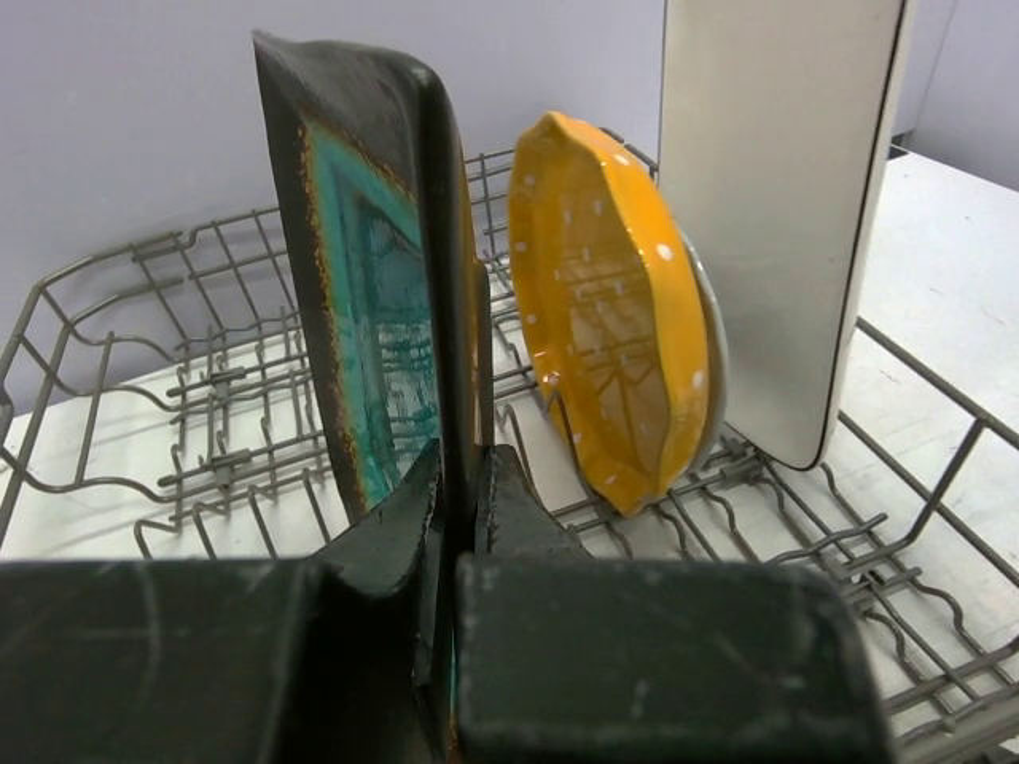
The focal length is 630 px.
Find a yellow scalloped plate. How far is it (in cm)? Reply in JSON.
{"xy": [602, 277], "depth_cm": 30.3}
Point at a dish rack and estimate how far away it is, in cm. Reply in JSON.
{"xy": [188, 454], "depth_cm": 41.1}
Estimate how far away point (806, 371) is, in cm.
29.2
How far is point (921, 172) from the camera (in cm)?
57.6
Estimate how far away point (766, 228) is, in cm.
30.0
